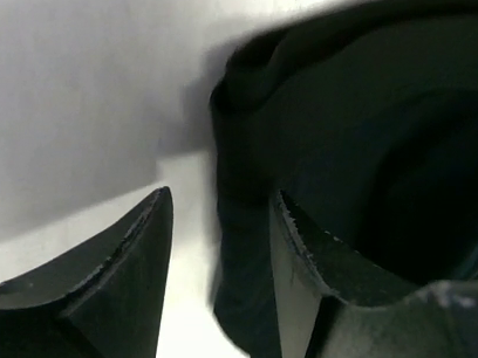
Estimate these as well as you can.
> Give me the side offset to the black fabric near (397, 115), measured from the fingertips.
Right: 7.0 centimeters.
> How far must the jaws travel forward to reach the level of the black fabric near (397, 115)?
~4.8 centimeters.
